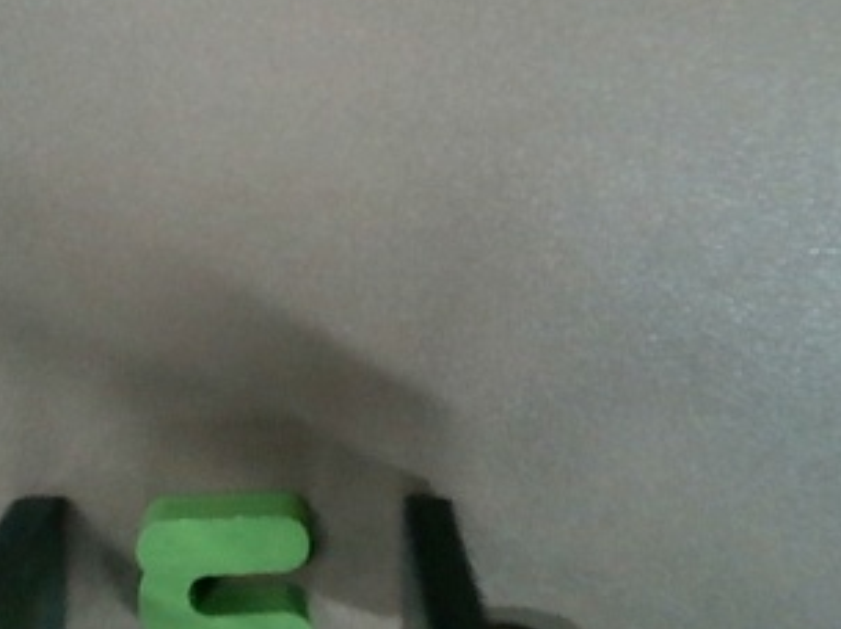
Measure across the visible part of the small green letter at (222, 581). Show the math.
Actual size ≈ 2.1 cm
Edge pixels: (142, 584), (283, 580)
Apparent size = √((283 - 142)² + (584 - 580)²) = 141 px
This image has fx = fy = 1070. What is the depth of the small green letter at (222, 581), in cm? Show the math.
Distance from the camera = focal length × actual size / apparent size = 1070 × 2.1 / 141 = 15.9 cm
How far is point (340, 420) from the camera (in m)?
0.152
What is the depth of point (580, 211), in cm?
14.9
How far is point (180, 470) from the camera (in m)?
0.152
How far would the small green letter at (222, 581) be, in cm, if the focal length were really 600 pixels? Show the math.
Distance from the camera = focal length × actual size / apparent size = 600 × 2.1 / 141 = 8.9 cm
